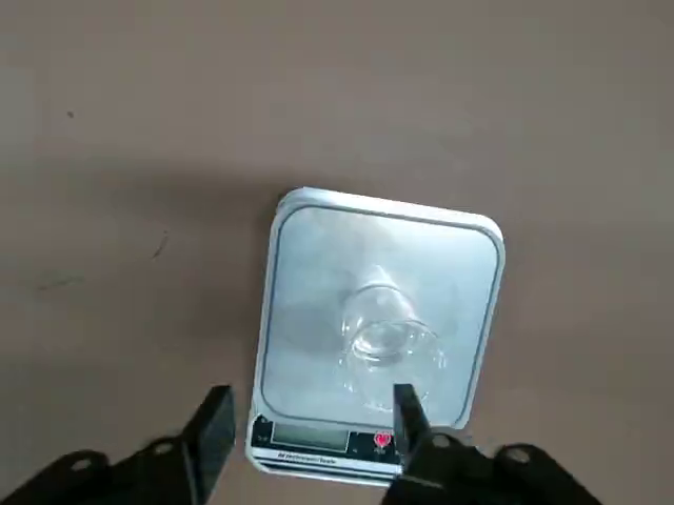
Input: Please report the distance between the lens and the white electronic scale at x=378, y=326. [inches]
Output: Roughly 10.1 in
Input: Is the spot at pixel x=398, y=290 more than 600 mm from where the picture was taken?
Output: No
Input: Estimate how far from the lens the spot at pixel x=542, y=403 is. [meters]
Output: Roughly 0.306 m
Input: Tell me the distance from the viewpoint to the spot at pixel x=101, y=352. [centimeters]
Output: Roughly 28.7 cm
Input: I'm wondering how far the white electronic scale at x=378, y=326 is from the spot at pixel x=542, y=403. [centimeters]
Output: Roughly 15.5 cm
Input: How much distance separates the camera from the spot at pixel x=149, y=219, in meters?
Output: Roughly 0.269 m
